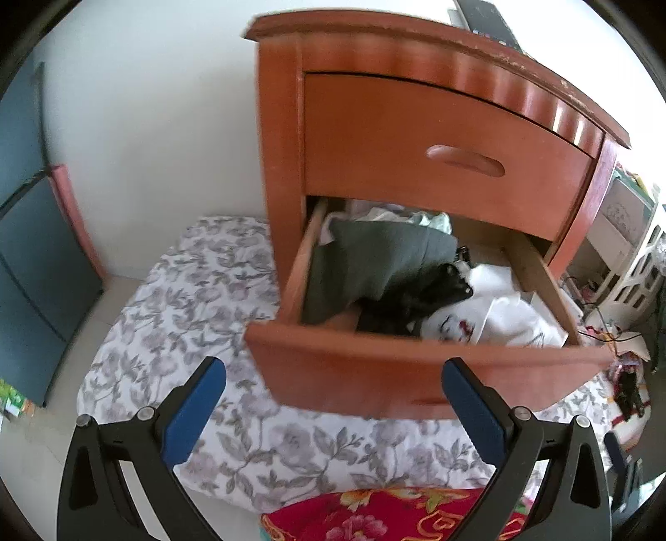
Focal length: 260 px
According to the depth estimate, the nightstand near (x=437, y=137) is 9 inches from the camera.
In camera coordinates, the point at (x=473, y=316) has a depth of 8 inches.
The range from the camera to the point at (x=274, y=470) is 12 inches.
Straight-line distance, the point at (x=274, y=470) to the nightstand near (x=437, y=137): 19 inches.
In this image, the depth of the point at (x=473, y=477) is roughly 11 inches.
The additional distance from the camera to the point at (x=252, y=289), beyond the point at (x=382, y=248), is 12 inches.
